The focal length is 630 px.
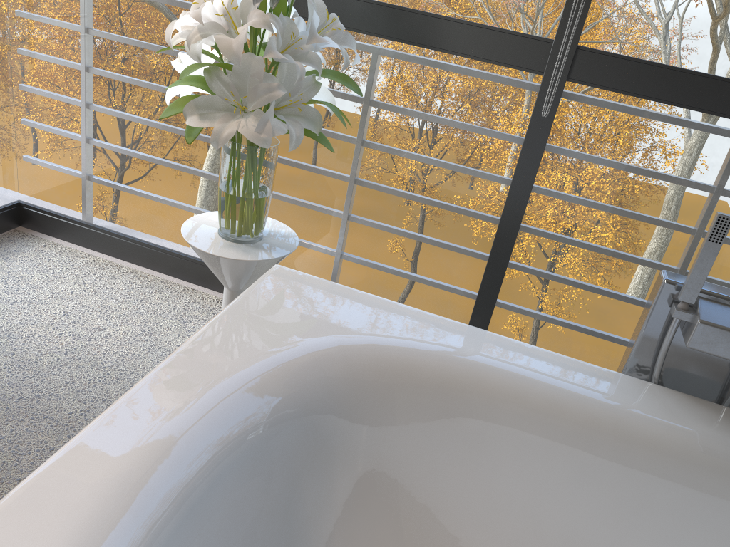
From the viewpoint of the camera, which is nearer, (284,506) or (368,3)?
(284,506)

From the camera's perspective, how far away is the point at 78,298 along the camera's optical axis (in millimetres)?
2114

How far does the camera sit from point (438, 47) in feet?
5.82

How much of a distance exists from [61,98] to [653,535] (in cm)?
685

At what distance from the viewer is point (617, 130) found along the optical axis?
3073cm

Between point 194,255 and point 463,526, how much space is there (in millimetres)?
5199

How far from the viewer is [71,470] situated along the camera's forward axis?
84cm

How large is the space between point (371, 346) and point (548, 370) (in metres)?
0.37

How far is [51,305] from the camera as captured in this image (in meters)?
2.05

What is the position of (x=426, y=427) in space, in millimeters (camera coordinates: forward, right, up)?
(1252, 122, -318)

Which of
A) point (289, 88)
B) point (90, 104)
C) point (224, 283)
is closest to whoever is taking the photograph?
point (289, 88)

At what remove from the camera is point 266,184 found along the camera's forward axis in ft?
5.12

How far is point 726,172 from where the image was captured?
4.41 metres

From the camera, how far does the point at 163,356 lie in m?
1.92

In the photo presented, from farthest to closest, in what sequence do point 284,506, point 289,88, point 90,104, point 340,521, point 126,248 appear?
point 90,104 > point 126,248 > point 289,88 > point 340,521 > point 284,506

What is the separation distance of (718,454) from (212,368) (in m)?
0.94

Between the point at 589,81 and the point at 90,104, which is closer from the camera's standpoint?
the point at 589,81

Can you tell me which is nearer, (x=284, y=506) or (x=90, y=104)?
(x=284, y=506)

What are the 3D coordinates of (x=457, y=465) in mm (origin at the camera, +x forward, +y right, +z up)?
(1258, 184, -395)

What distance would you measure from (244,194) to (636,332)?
3.14 feet

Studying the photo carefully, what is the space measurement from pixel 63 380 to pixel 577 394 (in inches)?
53.0

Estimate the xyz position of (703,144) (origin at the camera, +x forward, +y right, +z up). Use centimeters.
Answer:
(1359, 727, 263)

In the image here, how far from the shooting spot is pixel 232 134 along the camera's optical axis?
135 cm
